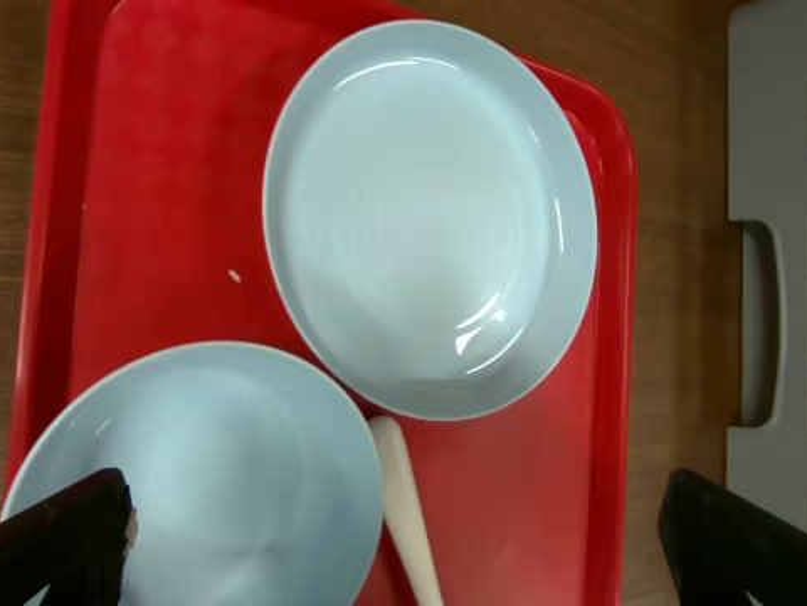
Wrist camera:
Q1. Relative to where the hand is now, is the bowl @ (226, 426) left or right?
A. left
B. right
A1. A

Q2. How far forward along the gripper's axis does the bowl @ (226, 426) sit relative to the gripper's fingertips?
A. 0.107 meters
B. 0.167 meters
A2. A

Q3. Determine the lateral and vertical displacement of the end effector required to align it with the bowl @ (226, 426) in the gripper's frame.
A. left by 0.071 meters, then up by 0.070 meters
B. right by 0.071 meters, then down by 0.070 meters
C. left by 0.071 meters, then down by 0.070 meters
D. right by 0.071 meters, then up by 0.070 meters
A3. C

